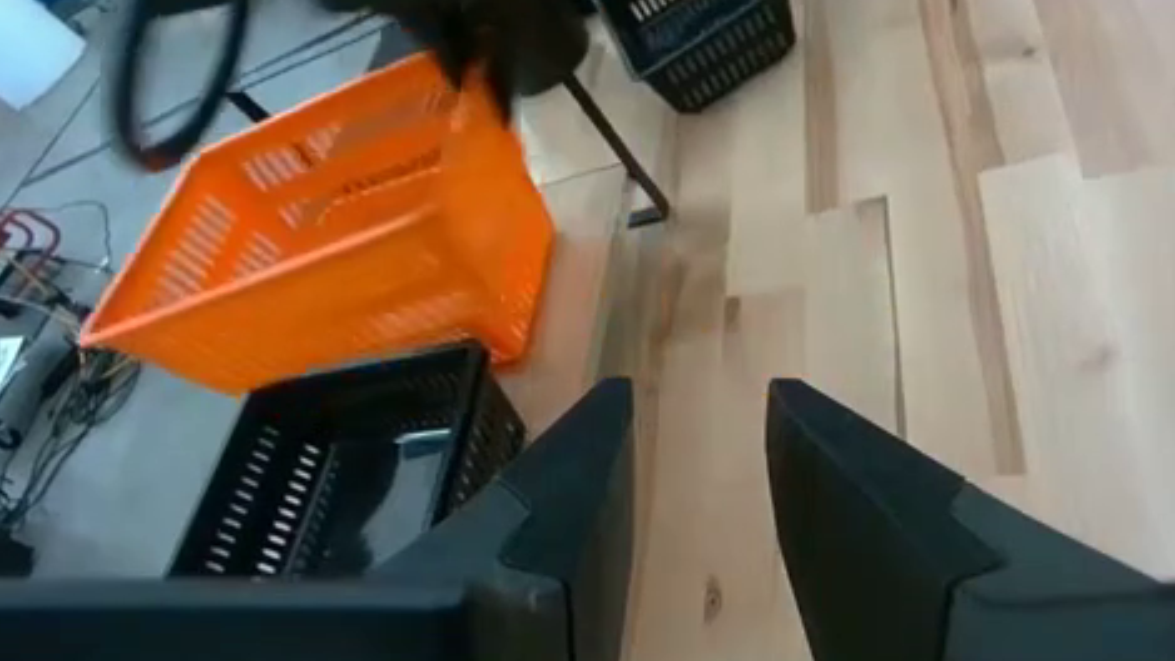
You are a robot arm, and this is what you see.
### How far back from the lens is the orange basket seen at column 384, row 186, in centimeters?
45.8 cm, roughly.

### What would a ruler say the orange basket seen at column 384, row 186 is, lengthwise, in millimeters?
206 mm.

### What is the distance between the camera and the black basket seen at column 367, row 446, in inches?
About 16.4 in.

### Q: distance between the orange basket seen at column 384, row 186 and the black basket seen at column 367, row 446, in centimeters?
My estimate is 14.4 cm.

